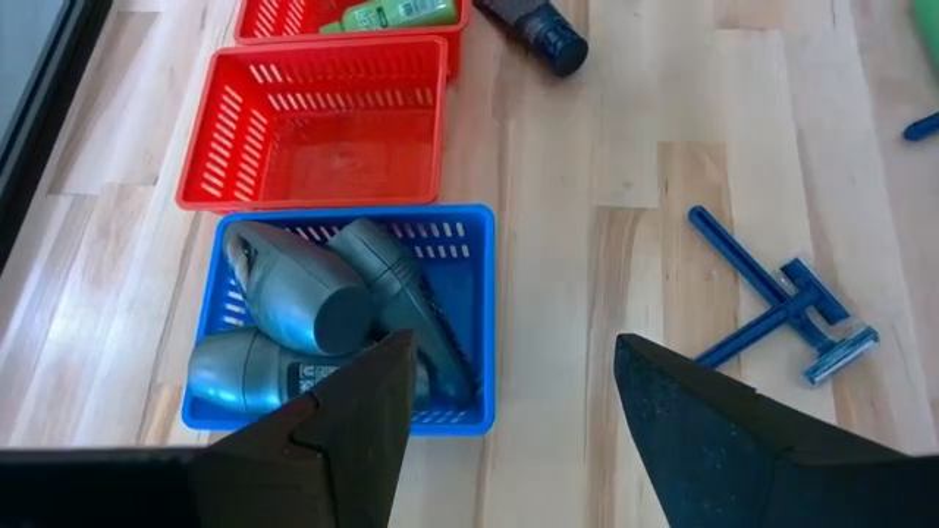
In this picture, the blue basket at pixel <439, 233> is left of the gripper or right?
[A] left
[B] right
[A]
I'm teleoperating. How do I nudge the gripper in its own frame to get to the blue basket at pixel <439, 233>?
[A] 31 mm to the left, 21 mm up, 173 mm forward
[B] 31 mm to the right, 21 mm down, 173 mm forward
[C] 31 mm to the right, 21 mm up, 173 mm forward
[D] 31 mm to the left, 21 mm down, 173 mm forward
[D]
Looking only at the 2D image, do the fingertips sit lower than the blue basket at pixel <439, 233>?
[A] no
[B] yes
[B]
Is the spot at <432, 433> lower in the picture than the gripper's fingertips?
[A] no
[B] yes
[B]
